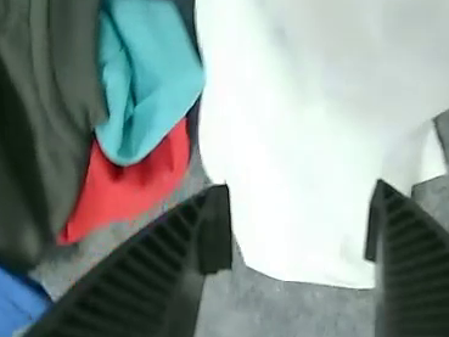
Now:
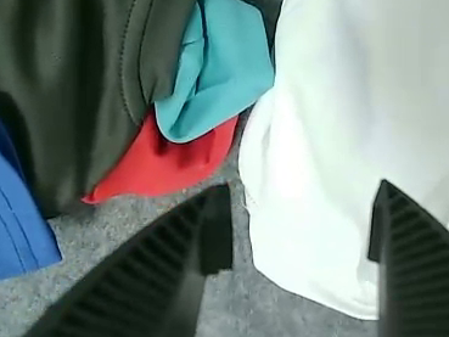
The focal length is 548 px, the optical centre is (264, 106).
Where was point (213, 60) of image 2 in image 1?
[139, 68]
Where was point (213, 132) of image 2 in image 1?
[167, 139]
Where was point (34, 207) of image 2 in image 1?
[1, 271]
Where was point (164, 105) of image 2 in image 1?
[105, 128]
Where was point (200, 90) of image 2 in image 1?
[138, 102]
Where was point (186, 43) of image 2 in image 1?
[103, 62]
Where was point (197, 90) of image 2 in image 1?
[136, 103]
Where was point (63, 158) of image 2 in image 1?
[13, 216]
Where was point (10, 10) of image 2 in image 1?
out of view
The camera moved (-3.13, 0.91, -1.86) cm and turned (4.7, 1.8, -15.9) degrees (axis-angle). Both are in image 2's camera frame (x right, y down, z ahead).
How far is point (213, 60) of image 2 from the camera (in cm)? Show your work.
Same point in image 1: (139, 68)
Lens distortion: small
Corrected for the turn = (139, 68) rotated by (-4.7, -1.8, 15.9) degrees = (131, 77)
Shift in x = 131 − 213 = -82 px
Pixels from centre = 131 − 264 = -133 px
Depth = (focal length × move right − pixels from centre × move ahead) / shift = (548 × (-3.13) − (-133) × (-1.86)) / (-82) = (-1715.24 − 247.38) / (-82) = -1962.62 / (-82) = 23.9 cm
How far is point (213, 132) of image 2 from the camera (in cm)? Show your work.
Same point in image 1: (167, 139)
Lens distortion: small
Corrected for the turn = (167, 139) rotated by (-4.7, -1.8, 15.9) degrees = (137, 154)
Shift in x = 137 − 213 = -76 px
Pixels from centre = 137 − 264 = -127 px
Depth = (focal length × move right − pixels from centre × move ahead) / shift = (548 × (-3.13) − (-127) × (-1.86)) / (-76) = (-1715.24 − 236.22) / (-76) = -1951.46 / (-76) = 25.7 cm
